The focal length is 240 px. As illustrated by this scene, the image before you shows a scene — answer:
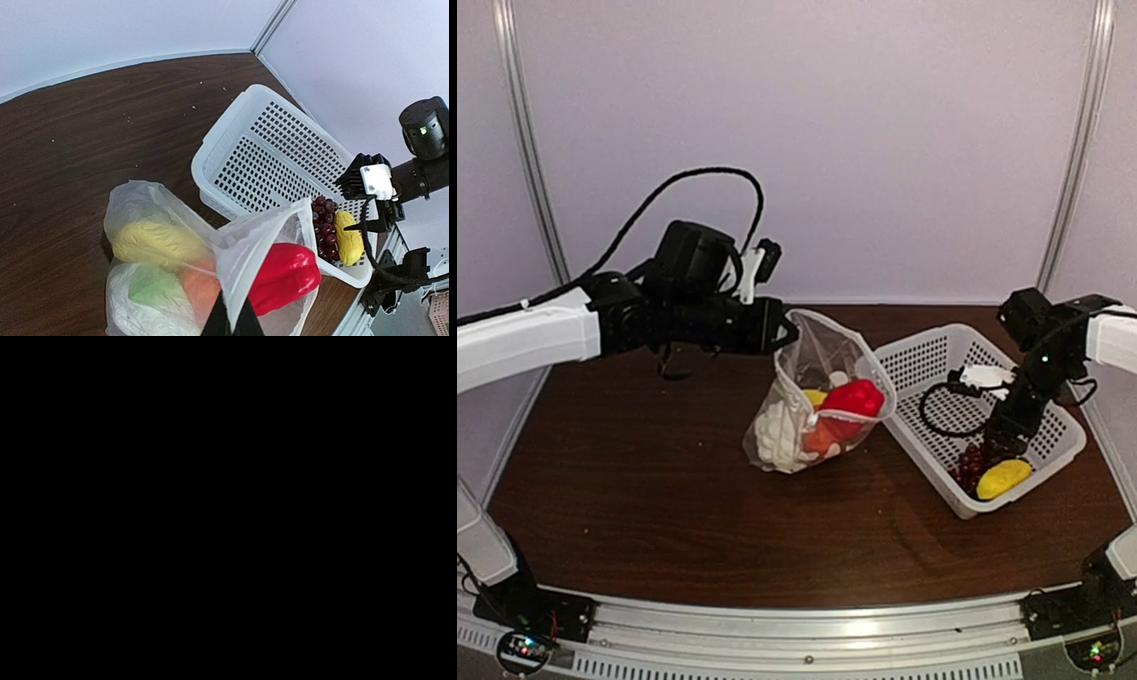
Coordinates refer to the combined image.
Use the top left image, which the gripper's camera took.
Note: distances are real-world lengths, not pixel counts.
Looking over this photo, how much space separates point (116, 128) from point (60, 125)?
0.105m

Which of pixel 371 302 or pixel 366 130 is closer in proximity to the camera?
pixel 371 302

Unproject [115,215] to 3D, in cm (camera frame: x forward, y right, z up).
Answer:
(27.3, -14.6, -5.2)

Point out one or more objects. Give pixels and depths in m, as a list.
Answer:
- orange pumpkin (200, 287): 0.208 m

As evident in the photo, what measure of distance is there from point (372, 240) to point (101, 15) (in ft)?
2.135

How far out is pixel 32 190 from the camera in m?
0.265

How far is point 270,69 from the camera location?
70.6cm

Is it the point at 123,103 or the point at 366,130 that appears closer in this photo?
the point at 123,103

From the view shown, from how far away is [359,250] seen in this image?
0.353m

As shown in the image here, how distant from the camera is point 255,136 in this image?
48.2cm

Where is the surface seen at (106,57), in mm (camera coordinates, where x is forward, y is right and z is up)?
(414, -262, 250)

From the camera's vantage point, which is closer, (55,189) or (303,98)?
(55,189)

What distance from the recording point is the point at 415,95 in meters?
0.438

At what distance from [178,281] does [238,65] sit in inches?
22.78

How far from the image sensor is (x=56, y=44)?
0.305 m

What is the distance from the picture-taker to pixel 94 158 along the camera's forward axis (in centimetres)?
33.2

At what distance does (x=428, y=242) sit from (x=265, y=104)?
65.4 centimetres

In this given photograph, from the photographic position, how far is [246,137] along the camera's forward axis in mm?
479
